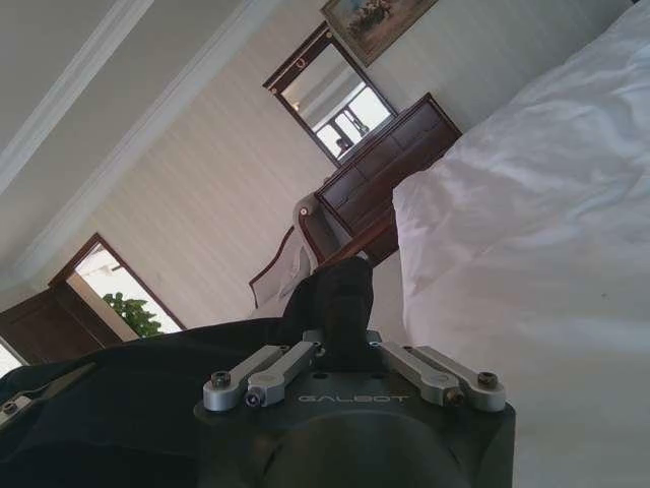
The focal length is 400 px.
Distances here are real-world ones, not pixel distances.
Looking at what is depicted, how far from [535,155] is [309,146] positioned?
9.915 feet

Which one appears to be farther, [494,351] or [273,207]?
[273,207]

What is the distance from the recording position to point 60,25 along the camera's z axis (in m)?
2.360

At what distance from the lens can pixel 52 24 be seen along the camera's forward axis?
2.319 meters

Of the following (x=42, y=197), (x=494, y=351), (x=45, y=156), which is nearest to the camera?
(x=494, y=351)

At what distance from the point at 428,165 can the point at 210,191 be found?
2.039m

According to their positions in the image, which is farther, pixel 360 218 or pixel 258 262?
pixel 258 262

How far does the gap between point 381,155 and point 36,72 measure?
2382mm

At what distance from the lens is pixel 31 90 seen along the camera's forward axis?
261.5 centimetres

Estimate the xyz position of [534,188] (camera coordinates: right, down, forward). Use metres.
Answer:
(0.331, -0.092, 0.613)

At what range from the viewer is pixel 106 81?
2895mm

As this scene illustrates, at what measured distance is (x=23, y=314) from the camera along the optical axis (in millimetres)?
3813

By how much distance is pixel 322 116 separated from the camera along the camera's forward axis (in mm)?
3486

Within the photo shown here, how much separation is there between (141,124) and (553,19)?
140.67 inches

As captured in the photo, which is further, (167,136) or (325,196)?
(167,136)

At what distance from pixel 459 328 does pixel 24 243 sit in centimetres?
483.8

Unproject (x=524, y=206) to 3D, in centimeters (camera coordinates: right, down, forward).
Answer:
(30.1, -6.1, 58.6)

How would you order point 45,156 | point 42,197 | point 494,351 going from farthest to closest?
point 42,197, point 45,156, point 494,351

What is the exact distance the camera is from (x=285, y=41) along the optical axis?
134.05 inches

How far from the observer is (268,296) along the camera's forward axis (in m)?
3.756

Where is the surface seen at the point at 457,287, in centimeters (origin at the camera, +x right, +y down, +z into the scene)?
(15.2, 4.4, 44.2)

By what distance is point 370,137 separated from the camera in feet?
11.382

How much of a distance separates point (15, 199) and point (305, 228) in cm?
245.7
